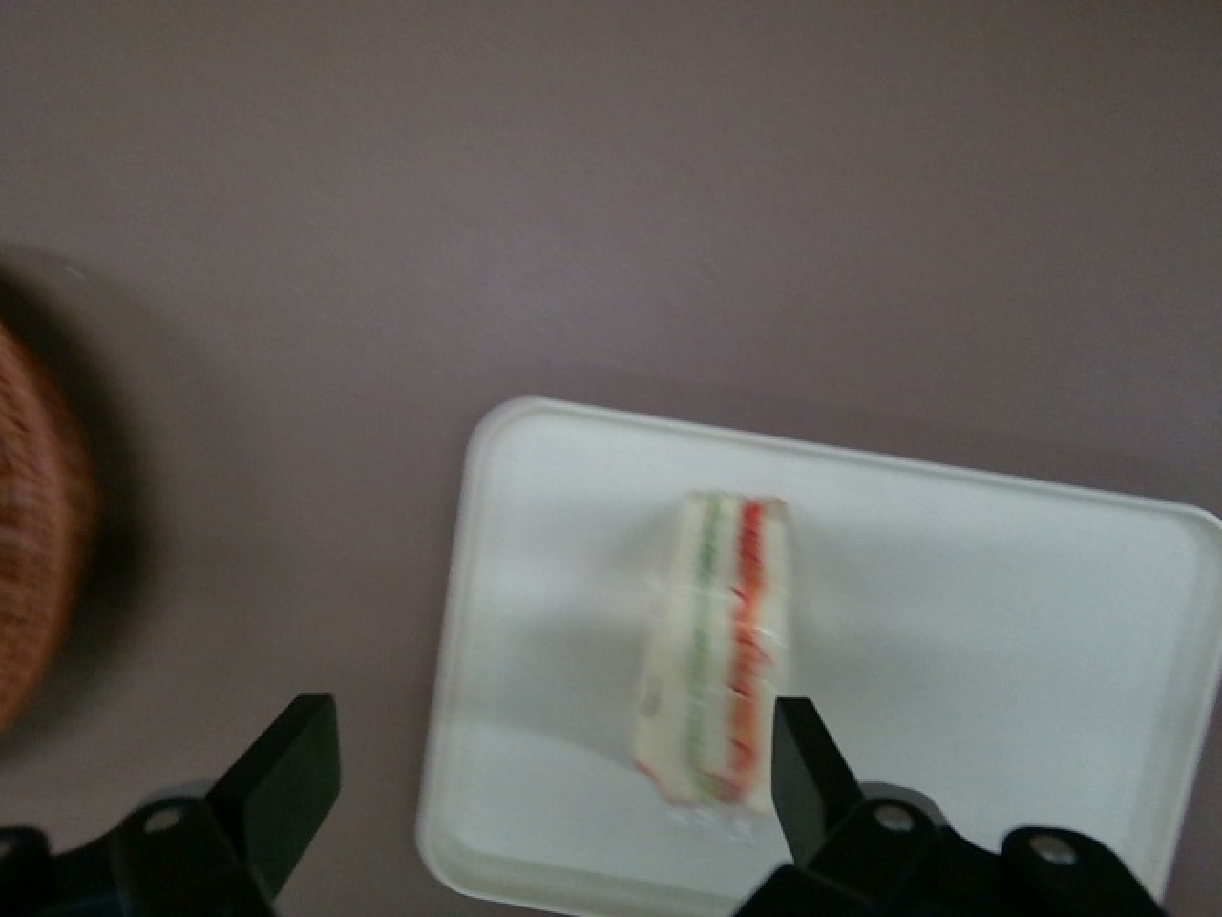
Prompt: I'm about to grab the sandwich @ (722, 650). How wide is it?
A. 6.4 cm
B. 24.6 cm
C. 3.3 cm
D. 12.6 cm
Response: A

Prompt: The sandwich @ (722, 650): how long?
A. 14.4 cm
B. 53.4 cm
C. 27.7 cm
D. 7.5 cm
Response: A

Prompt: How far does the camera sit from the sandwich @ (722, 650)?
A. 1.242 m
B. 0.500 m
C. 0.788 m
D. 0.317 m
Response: D

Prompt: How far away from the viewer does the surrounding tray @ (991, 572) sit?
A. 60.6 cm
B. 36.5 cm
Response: B

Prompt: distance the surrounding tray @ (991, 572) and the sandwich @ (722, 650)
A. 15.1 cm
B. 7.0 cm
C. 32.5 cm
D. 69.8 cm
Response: A

